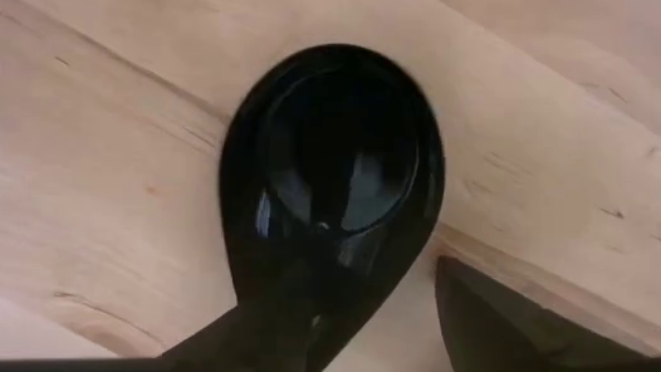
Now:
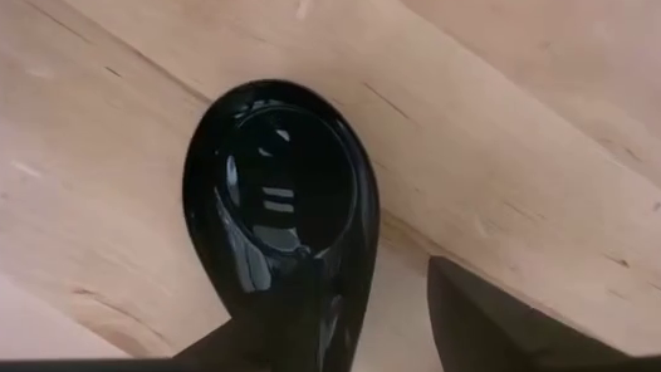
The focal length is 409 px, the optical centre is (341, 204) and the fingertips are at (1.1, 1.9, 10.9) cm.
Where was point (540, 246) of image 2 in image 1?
[529, 204]
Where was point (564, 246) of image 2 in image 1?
[554, 202]
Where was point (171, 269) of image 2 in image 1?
[151, 265]
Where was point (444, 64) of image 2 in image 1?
[406, 15]
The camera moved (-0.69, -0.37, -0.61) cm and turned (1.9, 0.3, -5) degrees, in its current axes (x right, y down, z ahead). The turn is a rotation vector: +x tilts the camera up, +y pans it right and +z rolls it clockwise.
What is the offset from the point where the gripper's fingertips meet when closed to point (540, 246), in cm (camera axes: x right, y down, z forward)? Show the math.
In image 1: (529, 204)
Lens distortion: small
Without the rotation = (529, 204) rotated by (-1.9, -0.3, 5) degrees = (525, 234)
Shift in x = 525 - 540 = -15 px
Pixels from centre = 525 - 341 = 184 px
Depth = (focal length * move right - pixels from centre * move ahead) / shift = (409 * (-0.69) - 184 * (-0.61)) / (-15) = (-282.21 - (-112.24)) / (-15) = -169.97 / (-15) = 11.3 cm
Right of the camera = (x - centre x) * depth / focal length = (540 - 341) * 11.3 / 409 = 5.5 cm
Down from the camera = (y - centre y) * depth / focal length = (246 - 204) * 11.3 / 409 = 1.2 cm
From the fingertips = (right, down, depth) - fingertips = (5.5, 1.2, 11.3) - (1.1, 1.9, 10.9) = (4.4, -0.7, 0.4) cm
Between the fingers? maybe
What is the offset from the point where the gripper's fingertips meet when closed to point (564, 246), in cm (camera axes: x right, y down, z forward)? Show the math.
In image 1: (554, 202)
Lens distortion: small
Without the rotation = (554, 202) rotated by (-1.9, -0.3, 5) degrees = (550, 234)
Shift in x = 550 - 564 = -14 px
Pixels from centre = 550 - 341 = 209 px
Depth = (focal length * move right - pixels from centre * move ahead) / shift = (409 * (-0.69) - 209 * (-0.61)) / (-14) = (-282.21 - (-127.49)) / (-14) = -154.72 / (-14) = 11.1 cm
Right of the camera = (x - centre x) * depth / focal length = (564 - 341) * 11.1 / 409 = 6.1 cm
Down from the camera = (y - centre y) * depth / focal length = (246 - 204) * 11.1 / 409 = 1.1 cm
From the fingertips = (right, down, depth) - fingertips = (6.1, 1.1, 11.1) - (1.1, 1.9, 10.9) = (5.0, -0.8, 0.2) cm
Between the fingers? no
